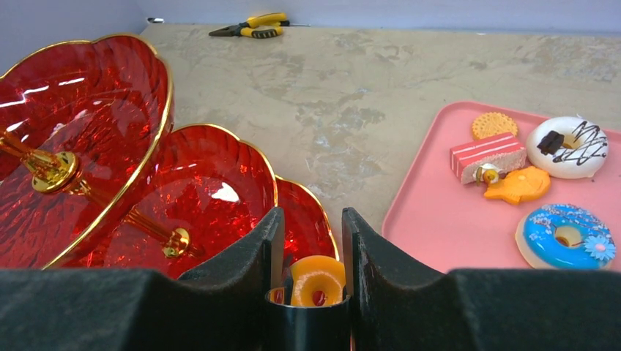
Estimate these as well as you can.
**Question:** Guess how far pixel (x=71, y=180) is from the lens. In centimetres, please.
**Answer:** approx. 16.0 centimetres

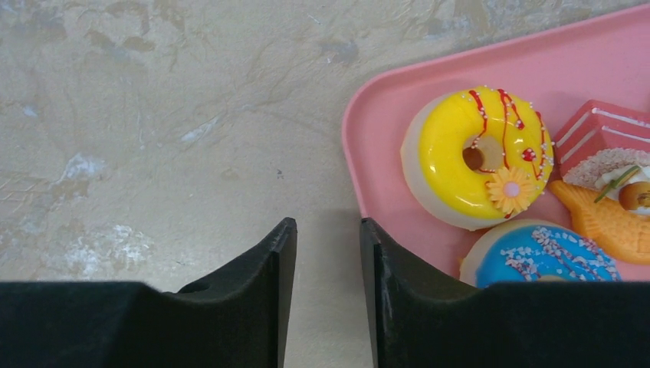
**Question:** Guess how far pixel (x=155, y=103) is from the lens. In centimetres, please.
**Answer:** approx. 18.9 centimetres

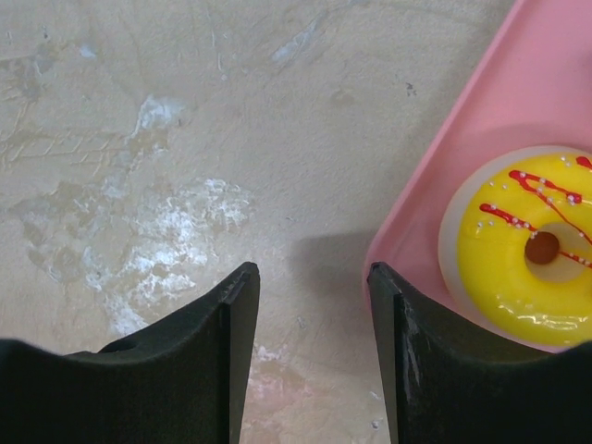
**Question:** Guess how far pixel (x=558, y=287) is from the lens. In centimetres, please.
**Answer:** approx. 12.3 centimetres

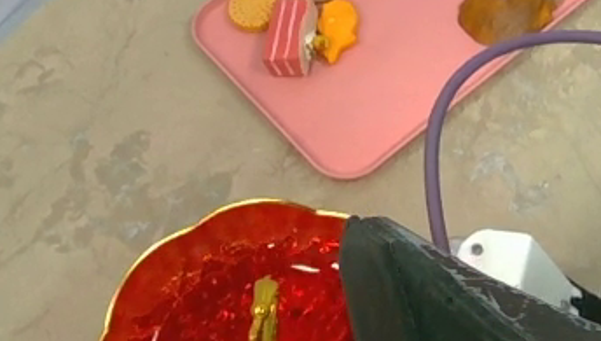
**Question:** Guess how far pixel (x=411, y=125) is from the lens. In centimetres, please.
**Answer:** approx. 63.6 centimetres

